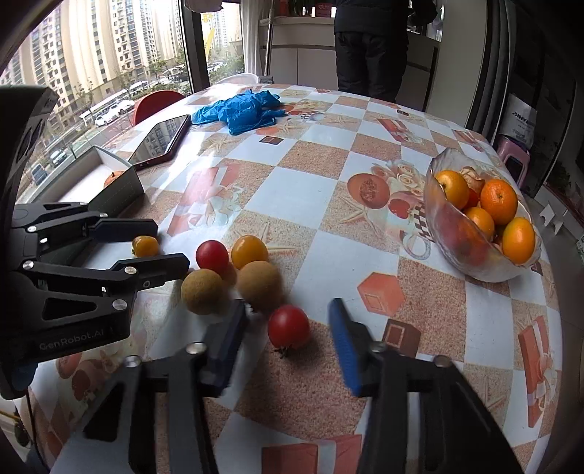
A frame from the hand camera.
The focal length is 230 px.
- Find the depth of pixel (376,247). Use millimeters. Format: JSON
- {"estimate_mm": 153}
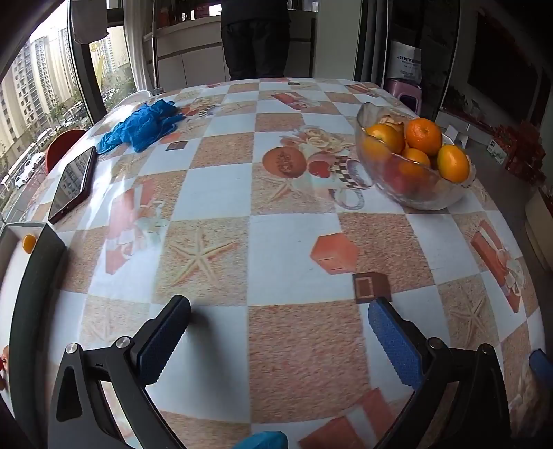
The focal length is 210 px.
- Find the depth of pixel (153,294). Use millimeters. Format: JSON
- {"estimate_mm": 113}
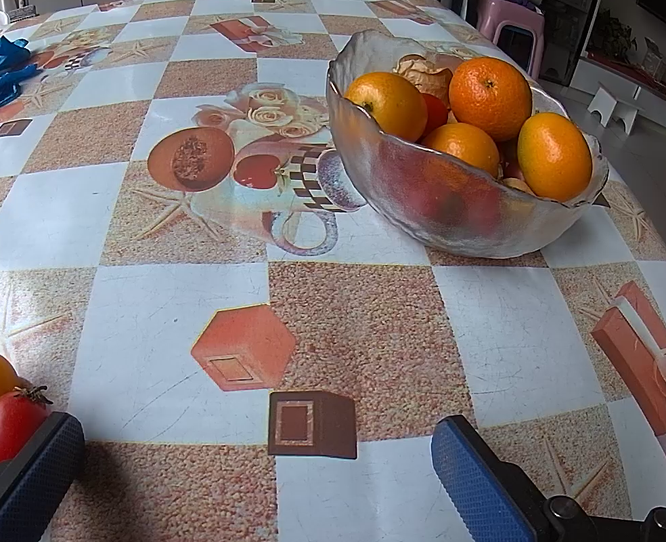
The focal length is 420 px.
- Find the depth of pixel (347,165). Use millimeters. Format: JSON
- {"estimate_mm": 164}
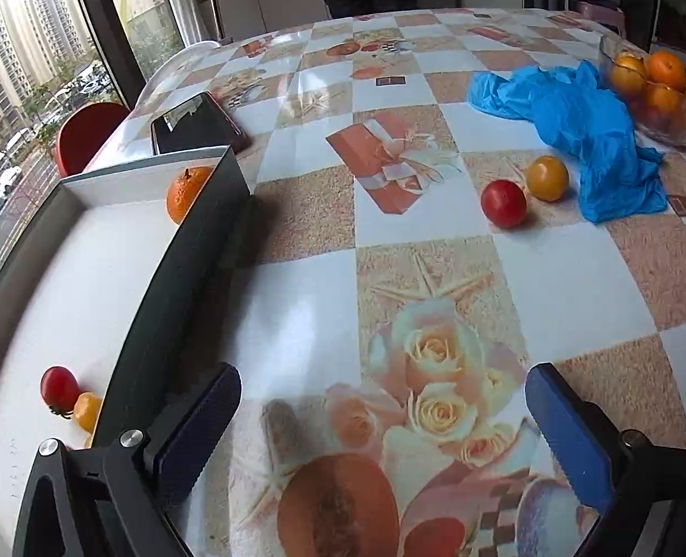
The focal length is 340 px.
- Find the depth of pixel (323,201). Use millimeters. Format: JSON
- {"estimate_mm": 181}
